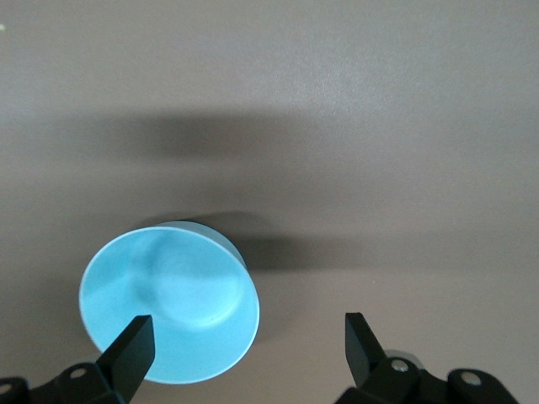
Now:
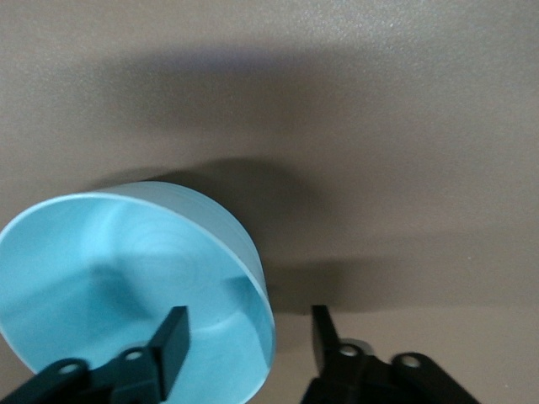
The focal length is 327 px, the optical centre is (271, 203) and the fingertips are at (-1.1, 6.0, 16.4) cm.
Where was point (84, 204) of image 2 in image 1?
[137, 236]
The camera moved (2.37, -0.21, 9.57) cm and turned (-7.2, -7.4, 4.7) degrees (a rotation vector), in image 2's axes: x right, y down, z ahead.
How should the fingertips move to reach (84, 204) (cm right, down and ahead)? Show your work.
Match in image 1: (137, 236)
Lens distortion: small
With the camera's turn undone = (137, 236) rotated by (7.2, 7.4, -4.7) degrees = (186, 203)
Disparity in x = 186 - 84 = 102 px
Pixels from centre = 186 - 271 = -85 px
Depth = (focal length * move right - pixels from centre * move ahead) / disparity = (327 * 2.37 - (-85) * 9.57) / 102 = (774.99 - (-813.45)) / 102 = 1588.44 / 102 = 15.6 cm
Right of the camera = (x - centre x) * depth / focal length = (84 - 271) * 15.6 / 327 = -8.9 cm
Down from the camera = (y - centre y) * depth / focal length = (204 - 203) * 15.6 / 327 = 0.0 cm
From the fingertips = (right, down, depth) - fingertips = (-8.9, 0.0, 15.6) - (-1.1, 6.0, 16.4) = (-7.8, -6.0, -0.8) cm
Would the fingertips close on that exact spot? no
